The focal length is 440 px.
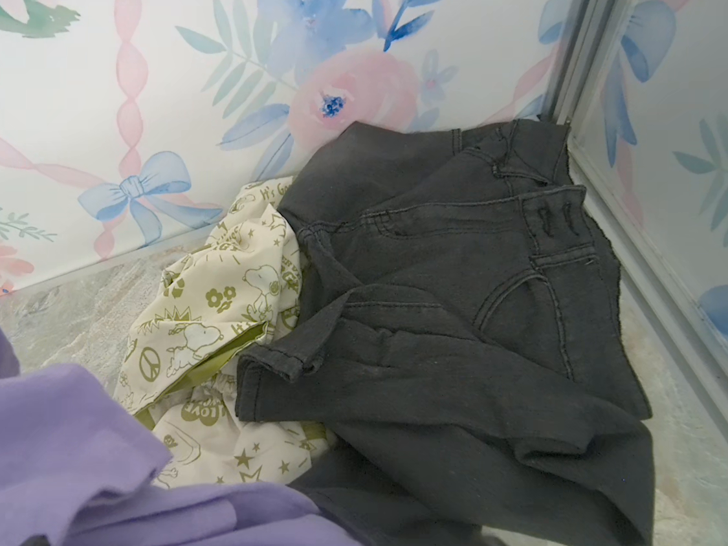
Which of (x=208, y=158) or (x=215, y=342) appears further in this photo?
(x=208, y=158)

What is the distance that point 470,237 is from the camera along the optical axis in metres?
0.418

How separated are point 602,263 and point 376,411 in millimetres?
231

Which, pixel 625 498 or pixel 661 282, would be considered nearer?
pixel 625 498

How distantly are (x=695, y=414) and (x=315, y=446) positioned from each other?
11.70 inches

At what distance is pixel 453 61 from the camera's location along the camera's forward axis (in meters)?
0.514

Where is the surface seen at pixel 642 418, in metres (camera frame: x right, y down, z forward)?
(0.203, 0.106, 0.380)

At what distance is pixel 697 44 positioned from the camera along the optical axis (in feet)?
1.422

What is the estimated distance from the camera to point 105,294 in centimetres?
50.8

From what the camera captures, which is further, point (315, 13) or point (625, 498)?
point (315, 13)

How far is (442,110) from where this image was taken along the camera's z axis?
559mm

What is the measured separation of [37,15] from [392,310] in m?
0.386

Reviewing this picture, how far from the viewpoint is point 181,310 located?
0.387m

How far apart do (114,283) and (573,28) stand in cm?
57.6

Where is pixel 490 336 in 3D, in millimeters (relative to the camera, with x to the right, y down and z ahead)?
(99, 51, 390)

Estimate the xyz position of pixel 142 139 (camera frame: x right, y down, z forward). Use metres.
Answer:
(-0.246, -0.140, 0.453)

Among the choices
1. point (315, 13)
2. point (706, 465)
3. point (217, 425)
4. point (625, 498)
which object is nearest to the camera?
point (625, 498)

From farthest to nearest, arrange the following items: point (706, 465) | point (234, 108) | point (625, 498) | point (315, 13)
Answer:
1. point (234, 108)
2. point (315, 13)
3. point (706, 465)
4. point (625, 498)

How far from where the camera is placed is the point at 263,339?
0.354 meters

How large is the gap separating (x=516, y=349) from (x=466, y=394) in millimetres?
67

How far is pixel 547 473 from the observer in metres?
0.336

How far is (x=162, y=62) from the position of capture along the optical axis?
0.404 meters

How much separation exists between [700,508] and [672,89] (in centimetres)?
32.4
